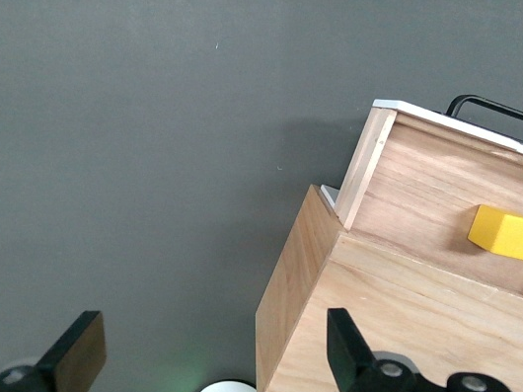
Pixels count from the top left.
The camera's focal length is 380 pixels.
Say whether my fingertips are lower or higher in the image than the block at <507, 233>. Lower.
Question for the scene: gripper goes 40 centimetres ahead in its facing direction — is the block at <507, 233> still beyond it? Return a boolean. False
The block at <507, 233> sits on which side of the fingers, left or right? Right.
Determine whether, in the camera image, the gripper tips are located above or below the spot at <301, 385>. Above.
